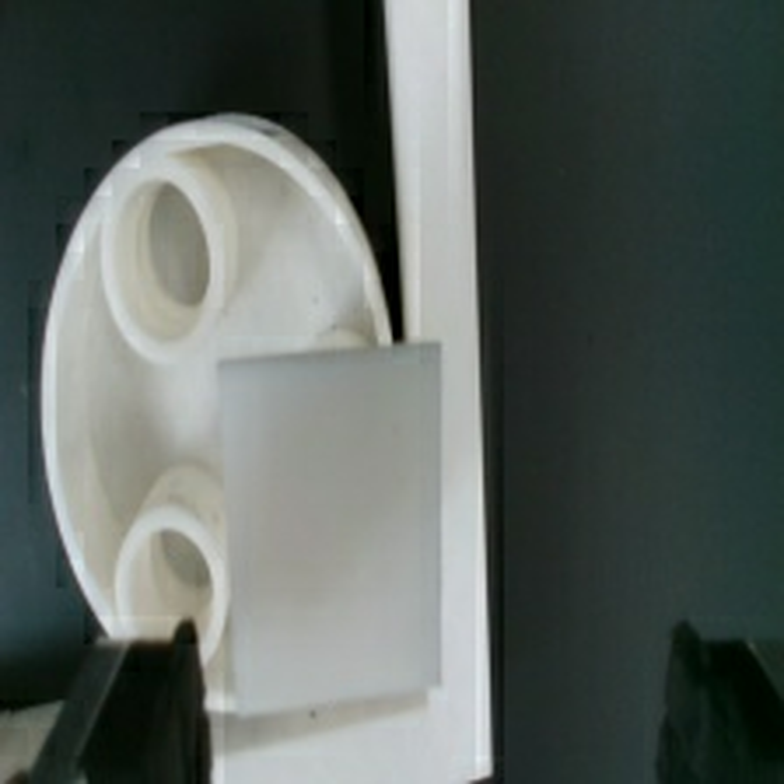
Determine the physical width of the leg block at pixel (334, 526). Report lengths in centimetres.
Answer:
3.4 centimetres.
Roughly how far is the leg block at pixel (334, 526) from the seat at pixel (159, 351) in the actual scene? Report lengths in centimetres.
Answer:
8.7 centimetres.
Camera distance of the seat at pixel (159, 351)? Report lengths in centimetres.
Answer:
15.5 centimetres.
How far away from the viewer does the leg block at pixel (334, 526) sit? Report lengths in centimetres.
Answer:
9.1 centimetres.
